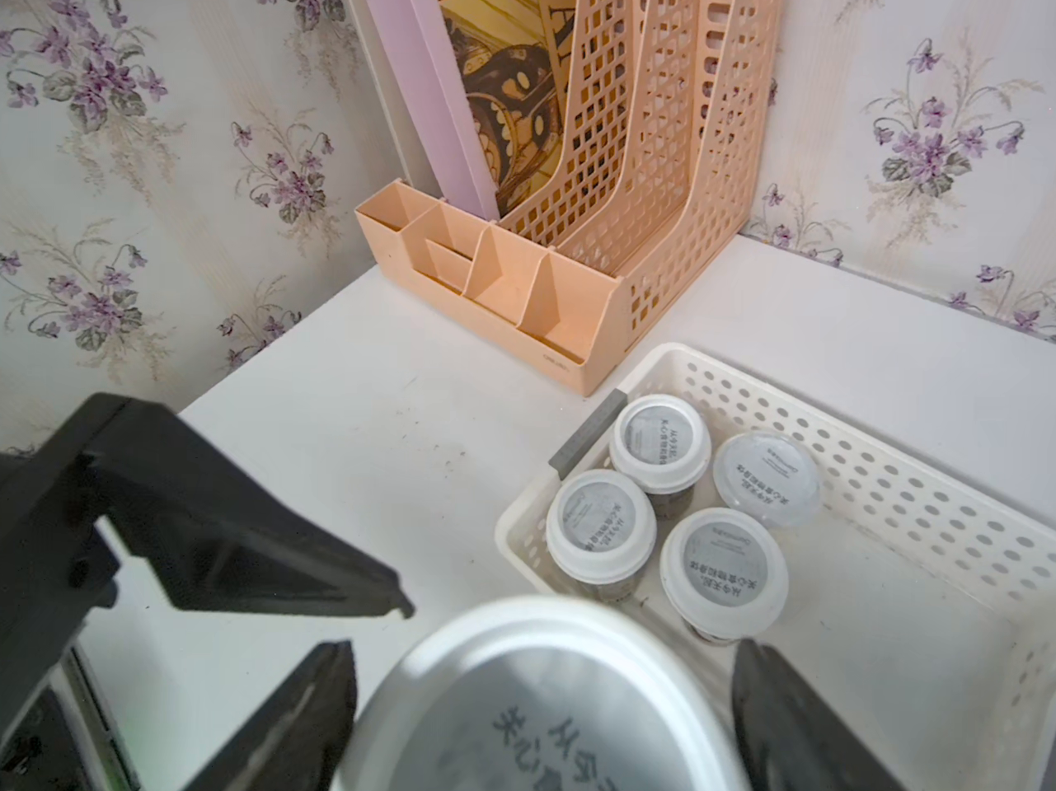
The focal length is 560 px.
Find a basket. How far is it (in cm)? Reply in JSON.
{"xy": [950, 627], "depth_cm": 36.1}
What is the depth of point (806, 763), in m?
0.07
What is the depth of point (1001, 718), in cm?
32.0
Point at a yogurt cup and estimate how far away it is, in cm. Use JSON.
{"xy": [598, 517], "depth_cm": 37.2}
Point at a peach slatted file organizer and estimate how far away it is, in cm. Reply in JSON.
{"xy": [559, 281], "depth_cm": 54.1}
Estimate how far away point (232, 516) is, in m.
0.14
